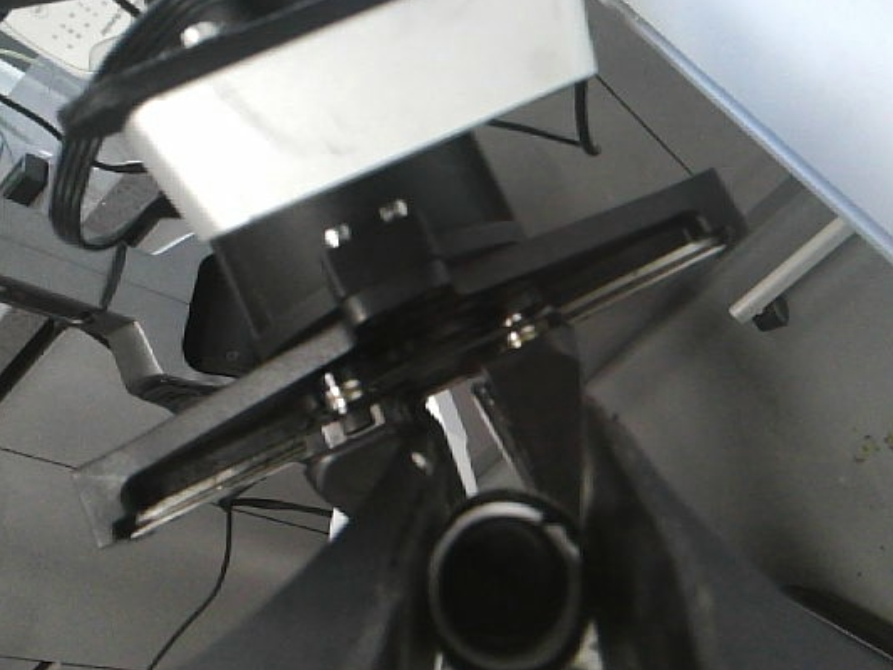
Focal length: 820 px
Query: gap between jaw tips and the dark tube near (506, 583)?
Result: 2.3 cm
